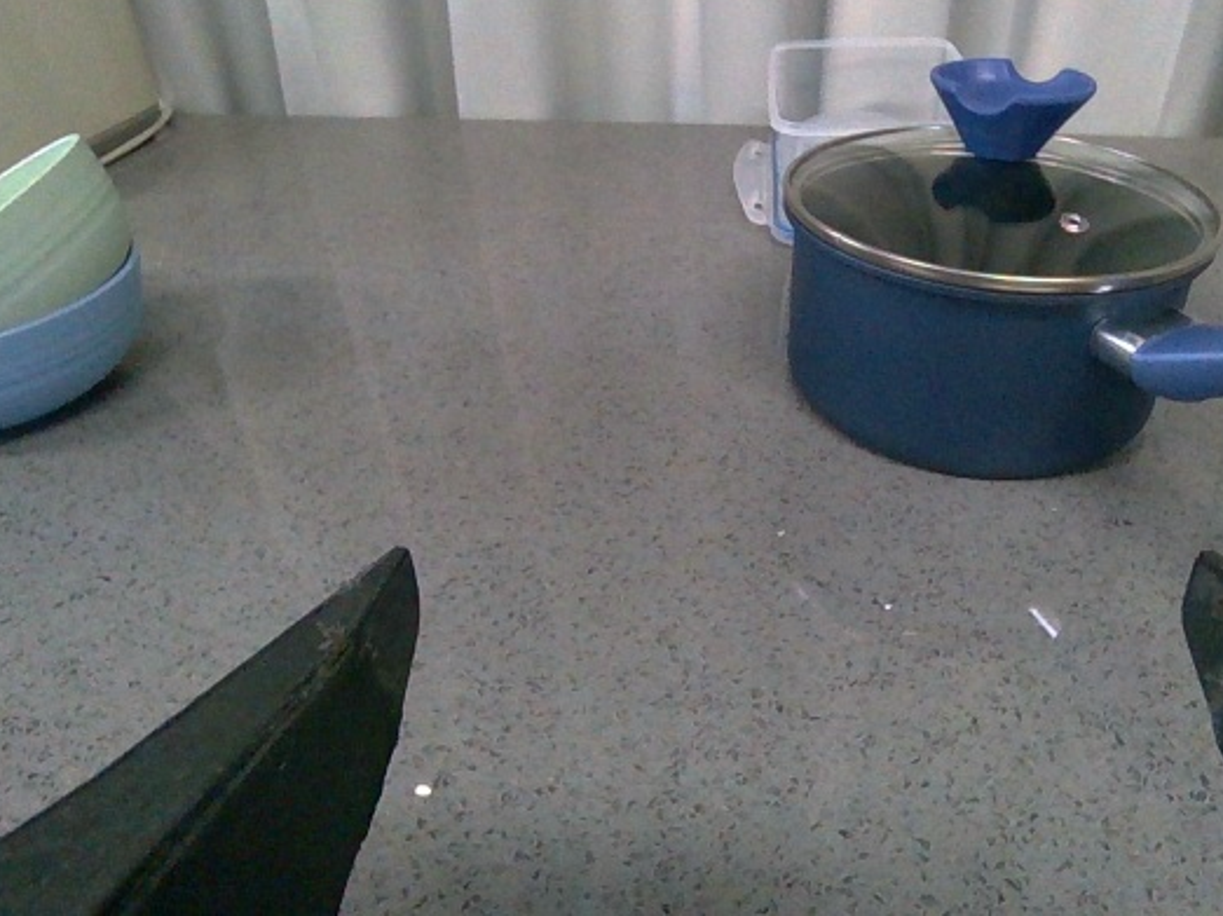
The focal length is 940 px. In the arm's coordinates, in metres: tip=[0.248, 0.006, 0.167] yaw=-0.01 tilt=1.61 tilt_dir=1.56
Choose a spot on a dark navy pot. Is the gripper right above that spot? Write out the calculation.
Dark navy pot: pixel (987, 305)
Where the gripper would land: below the image
Gap right in the image ~ 0.088 m
Gap up in the image ~ 0.216 m
Image right, in the arm's axes = (cos(yaw), sin(yaw)) = (cos(-0.01), sin(-0.01)) = (1.000, -0.010)
Image up, in the arm's axes = (-sin(yaw), cos(yaw)) = (0.010, 1.000)
Move = gap right * image right + gap up * image up = 0.088 * (1.000, -0.010) + 0.216 * (0.010, 1.000) = (0.090, 0.215) m
Goal = tip + move = (0.248, 0.006) + (0.090, 0.215) = (0.338, 0.221) m
Distance to move = sqrt(0.090**2 + 0.215**2) = 0.233 m
Lined up (within 0.02 m)? 0.233 >= 0.02, so no
